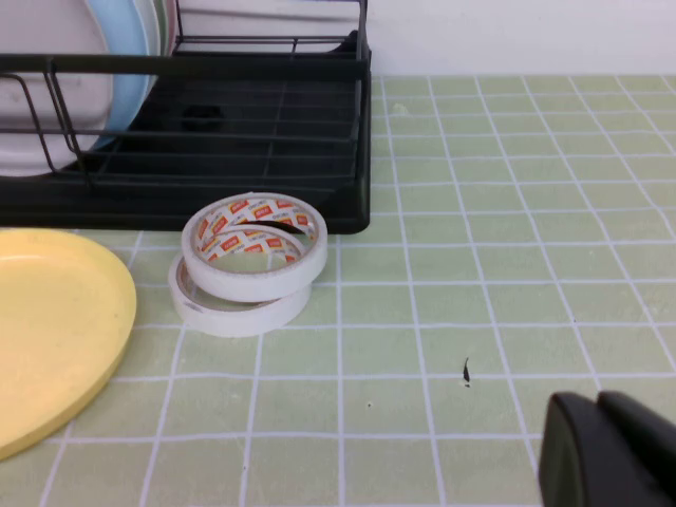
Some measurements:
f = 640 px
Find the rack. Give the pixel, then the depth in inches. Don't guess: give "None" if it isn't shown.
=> (254,147), 20 inches
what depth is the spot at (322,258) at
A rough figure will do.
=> 16 inches.
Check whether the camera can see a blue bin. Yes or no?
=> No.
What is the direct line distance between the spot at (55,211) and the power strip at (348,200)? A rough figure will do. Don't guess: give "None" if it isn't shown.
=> None
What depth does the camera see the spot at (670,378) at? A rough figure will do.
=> 15 inches.
